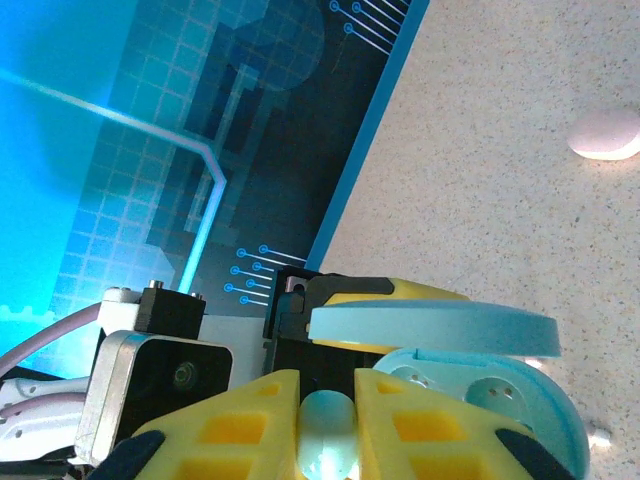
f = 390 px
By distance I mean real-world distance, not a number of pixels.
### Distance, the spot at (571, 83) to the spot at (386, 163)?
I get 28.6 centimeters.

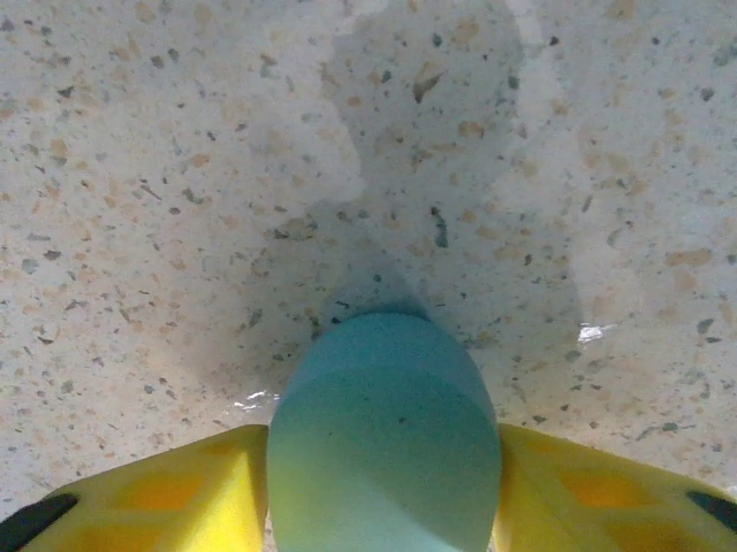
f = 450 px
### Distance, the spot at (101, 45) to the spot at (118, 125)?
I get 1.3 centimeters.

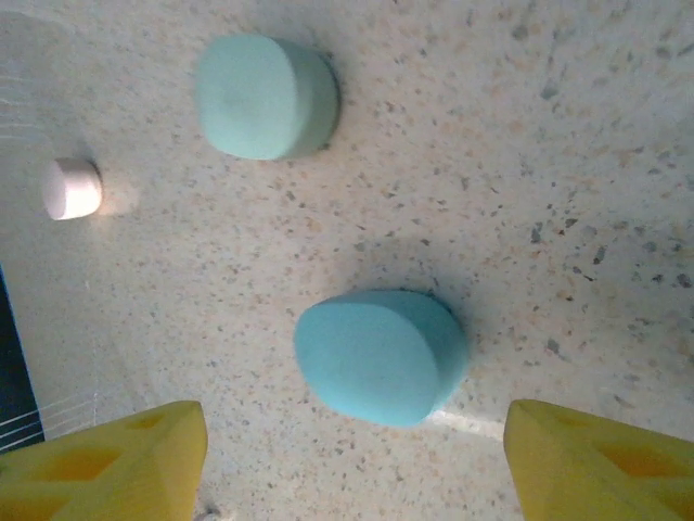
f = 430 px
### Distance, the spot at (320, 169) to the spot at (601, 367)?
I get 11.2 centimeters.

